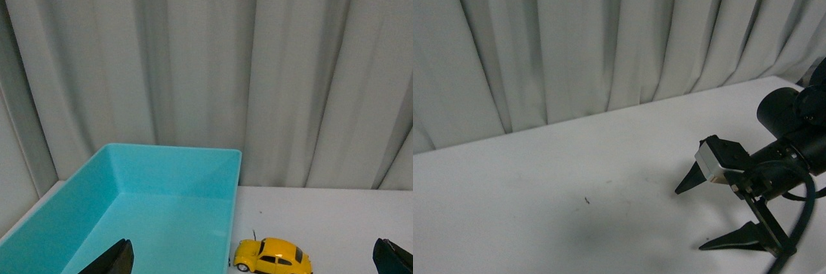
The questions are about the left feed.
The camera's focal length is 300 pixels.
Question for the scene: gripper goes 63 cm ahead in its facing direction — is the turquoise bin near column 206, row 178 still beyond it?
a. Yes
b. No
b. No
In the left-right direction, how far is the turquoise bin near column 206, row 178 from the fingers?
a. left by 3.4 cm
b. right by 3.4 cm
a. left by 3.4 cm
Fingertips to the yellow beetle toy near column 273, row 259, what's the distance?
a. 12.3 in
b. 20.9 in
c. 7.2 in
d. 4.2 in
a. 12.3 in
